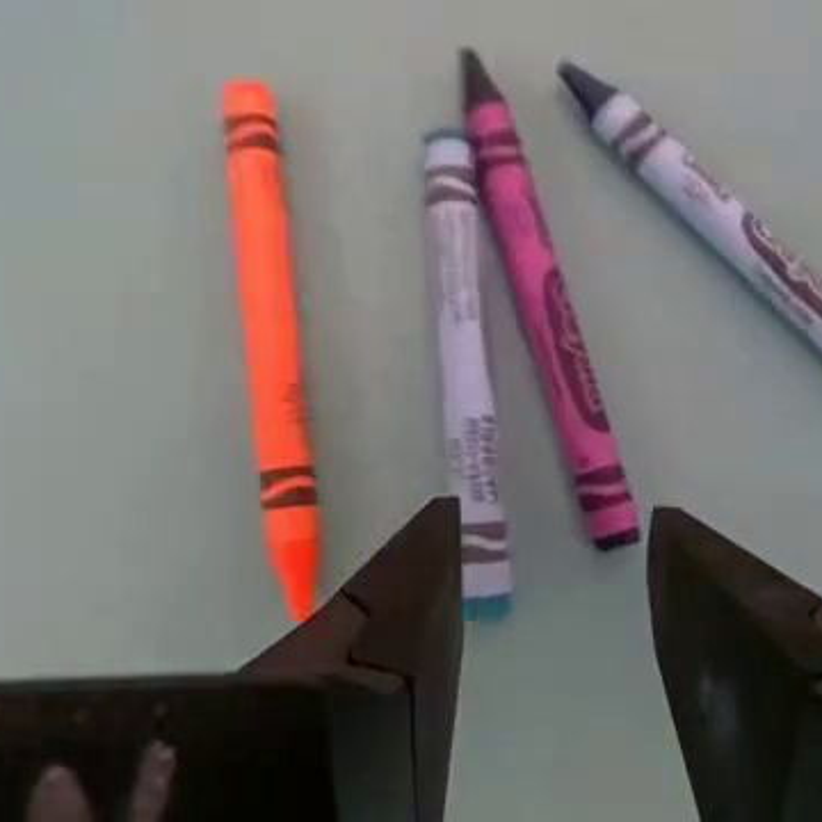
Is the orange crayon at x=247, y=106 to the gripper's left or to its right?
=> left
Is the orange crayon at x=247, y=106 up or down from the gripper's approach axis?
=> up
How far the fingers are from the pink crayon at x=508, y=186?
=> 0.062 meters
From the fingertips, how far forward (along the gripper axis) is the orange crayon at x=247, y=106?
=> 0.043 meters
